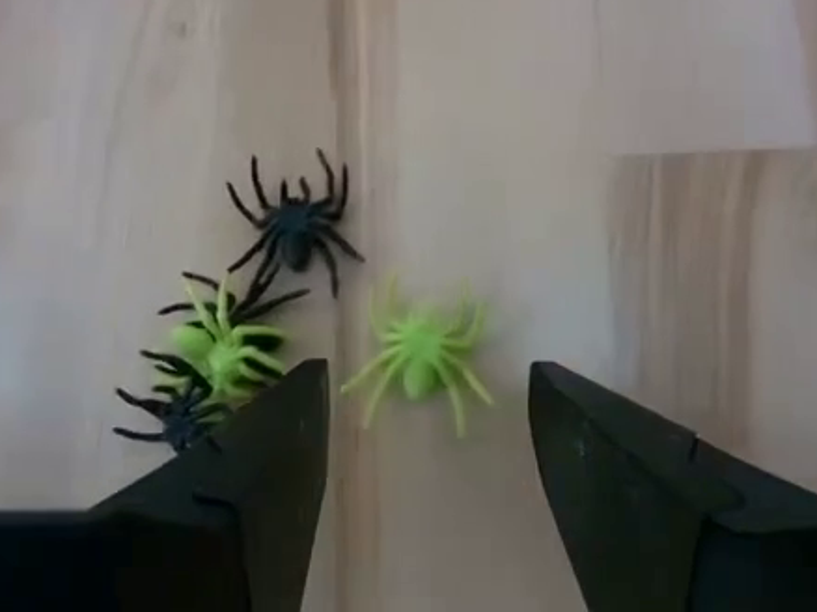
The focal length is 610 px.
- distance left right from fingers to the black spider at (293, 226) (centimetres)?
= 2.8 left
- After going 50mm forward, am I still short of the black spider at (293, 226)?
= no
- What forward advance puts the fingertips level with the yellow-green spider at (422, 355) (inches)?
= 0.5
